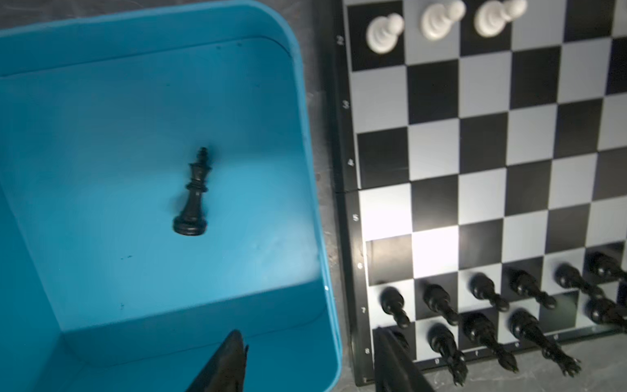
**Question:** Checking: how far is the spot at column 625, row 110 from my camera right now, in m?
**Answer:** 0.173 meters

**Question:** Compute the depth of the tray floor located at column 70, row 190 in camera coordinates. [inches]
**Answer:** 6.5 inches

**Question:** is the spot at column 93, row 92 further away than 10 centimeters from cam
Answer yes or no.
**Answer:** yes

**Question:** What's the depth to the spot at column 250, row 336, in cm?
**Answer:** 20.1 centimeters

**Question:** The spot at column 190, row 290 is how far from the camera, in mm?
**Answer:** 189 millimeters

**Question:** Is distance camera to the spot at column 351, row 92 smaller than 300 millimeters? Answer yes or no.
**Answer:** yes

